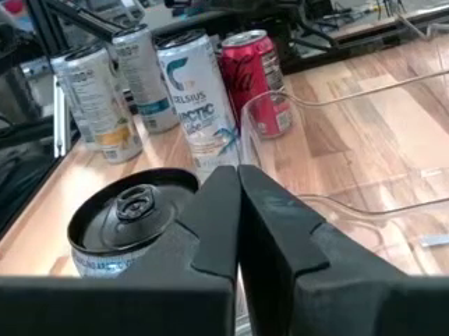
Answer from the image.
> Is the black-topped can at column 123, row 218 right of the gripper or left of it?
left
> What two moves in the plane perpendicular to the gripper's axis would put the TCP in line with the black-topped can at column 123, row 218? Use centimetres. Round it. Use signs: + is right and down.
-4, 4
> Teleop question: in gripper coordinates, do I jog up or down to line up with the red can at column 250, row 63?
down
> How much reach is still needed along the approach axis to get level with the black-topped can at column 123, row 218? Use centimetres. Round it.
5
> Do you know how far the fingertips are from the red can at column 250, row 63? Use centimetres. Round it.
42
